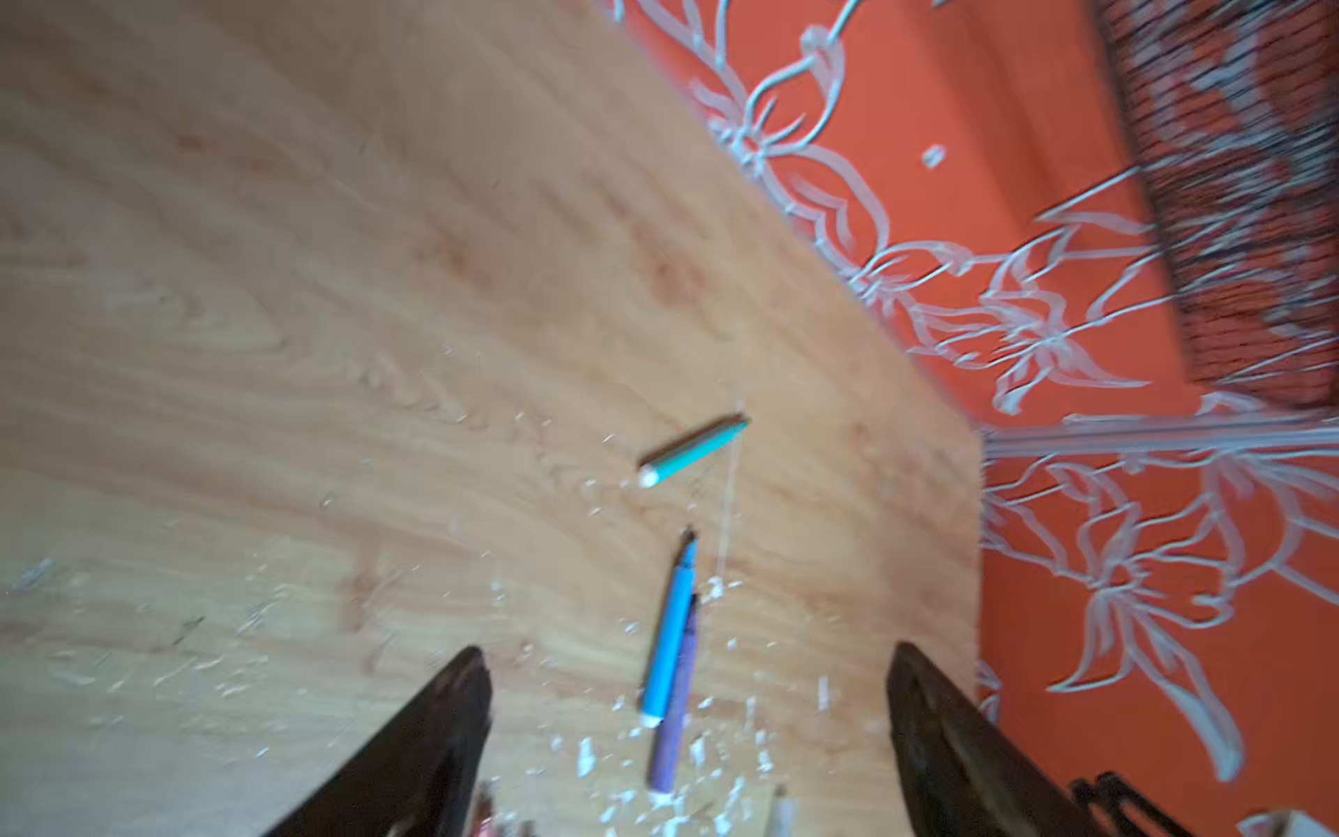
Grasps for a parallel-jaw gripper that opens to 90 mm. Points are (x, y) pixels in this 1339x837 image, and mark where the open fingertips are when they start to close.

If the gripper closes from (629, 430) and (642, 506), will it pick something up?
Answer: No

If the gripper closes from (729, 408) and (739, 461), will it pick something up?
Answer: No

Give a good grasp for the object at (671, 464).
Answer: [[683, 418], [704, 483]]

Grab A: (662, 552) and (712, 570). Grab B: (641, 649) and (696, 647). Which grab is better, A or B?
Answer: B

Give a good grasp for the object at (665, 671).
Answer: [[642, 646], [696, 658]]

